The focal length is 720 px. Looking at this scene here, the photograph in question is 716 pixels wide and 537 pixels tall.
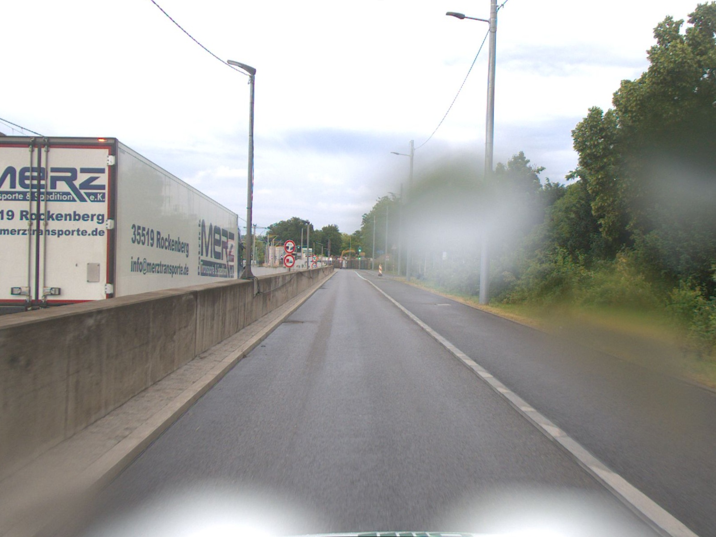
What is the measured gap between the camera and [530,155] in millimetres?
46490

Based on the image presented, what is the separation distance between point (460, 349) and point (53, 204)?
23.0 ft

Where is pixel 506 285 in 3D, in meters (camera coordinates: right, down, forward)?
(5.88, 0.63, 28.48)

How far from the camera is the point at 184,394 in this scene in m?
7.71

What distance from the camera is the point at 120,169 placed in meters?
12.6

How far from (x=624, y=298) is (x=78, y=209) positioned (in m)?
11.5

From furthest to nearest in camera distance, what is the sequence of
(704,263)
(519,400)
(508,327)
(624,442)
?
(704,263)
(508,327)
(519,400)
(624,442)

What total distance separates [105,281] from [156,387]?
4.67 meters

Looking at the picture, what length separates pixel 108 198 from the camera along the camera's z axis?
1201cm

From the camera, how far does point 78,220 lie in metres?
11.7

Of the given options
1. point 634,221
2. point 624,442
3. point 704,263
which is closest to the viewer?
point 624,442

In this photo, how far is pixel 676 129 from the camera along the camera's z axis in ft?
79.8

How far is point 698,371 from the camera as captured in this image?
9.44 m

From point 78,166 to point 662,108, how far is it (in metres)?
18.5

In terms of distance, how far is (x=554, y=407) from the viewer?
24.2 ft

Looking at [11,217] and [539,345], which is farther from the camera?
[539,345]

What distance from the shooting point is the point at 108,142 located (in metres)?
11.9

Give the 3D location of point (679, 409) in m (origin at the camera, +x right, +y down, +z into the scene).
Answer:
(3.22, 1.35, 7.17)

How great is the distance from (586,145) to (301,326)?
528 inches

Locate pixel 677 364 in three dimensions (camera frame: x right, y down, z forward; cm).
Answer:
(443, 128, 993)

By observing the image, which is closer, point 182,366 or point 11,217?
point 182,366

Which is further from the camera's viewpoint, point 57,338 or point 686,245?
point 686,245

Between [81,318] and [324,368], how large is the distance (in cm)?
478
